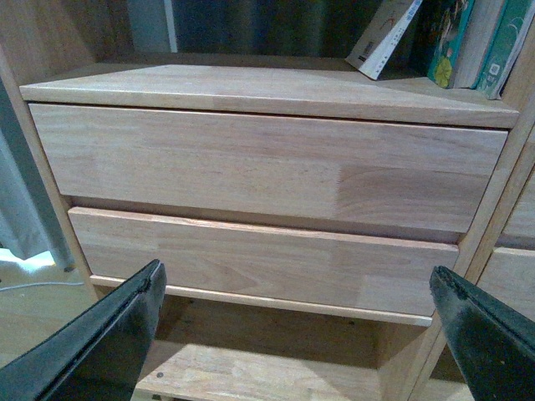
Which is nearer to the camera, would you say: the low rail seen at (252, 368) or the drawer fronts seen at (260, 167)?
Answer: The drawer fronts
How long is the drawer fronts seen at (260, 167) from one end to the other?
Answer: ~21.9 inches
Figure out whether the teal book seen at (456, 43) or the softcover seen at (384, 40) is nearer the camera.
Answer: The teal book
